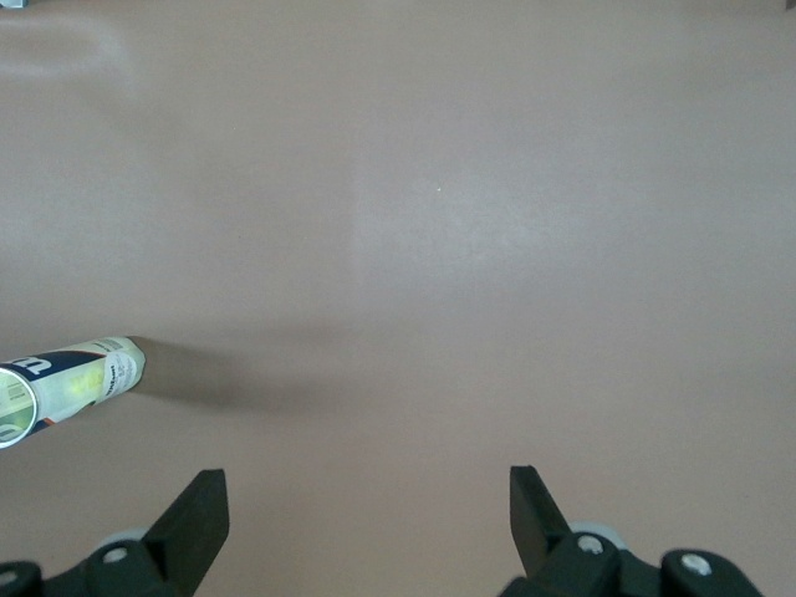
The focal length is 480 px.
For the fingers to line up with the can at (67, 387), the hand should shift 32 centimetres left.
Ignoring sideways offset, the can at (67, 387) is ahead of the fingertips along the gripper's pointing direction by 31 centimetres.
